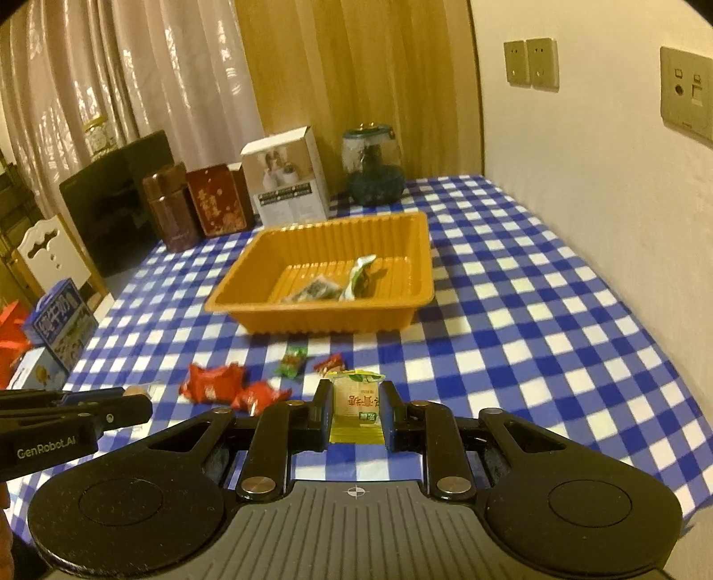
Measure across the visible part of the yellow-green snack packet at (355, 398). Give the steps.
Actual size ≈ 3.1 cm
Opposite edges: (355, 370), (355, 444)
Apparent size = 444 − 370 = 74 px
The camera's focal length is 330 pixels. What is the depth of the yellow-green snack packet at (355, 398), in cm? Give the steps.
Distance = focal length × actual size / apparent size = 330 × 3.1 / 74 = 13.8 cm
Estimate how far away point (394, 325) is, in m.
0.376
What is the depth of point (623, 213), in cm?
31.0
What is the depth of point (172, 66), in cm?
107.2
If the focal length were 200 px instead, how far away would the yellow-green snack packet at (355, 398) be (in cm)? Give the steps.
Distance = focal length × actual size / apparent size = 200 × 3.1 / 74 = 8.4 cm
